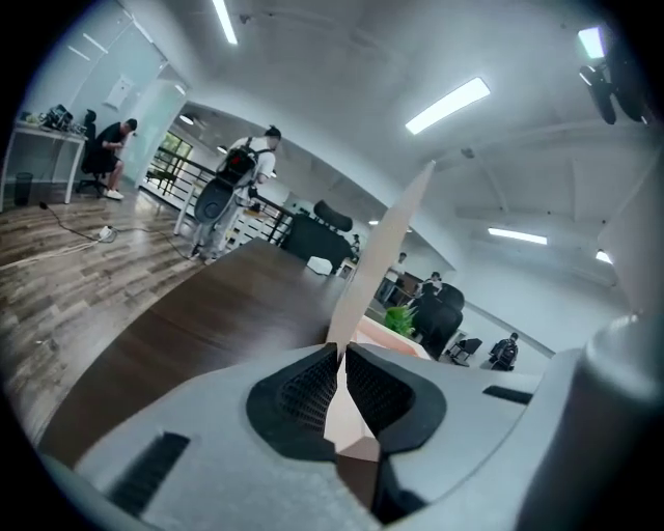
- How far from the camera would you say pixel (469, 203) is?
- roughly 296.1 cm
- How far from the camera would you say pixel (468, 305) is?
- roughly 336.4 cm
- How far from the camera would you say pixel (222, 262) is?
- roughly 35.4 cm
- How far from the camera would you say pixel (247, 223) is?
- roughly 175.9 cm
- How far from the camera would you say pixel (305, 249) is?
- roughly 119.2 cm
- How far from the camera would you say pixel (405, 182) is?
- roughly 302.8 cm
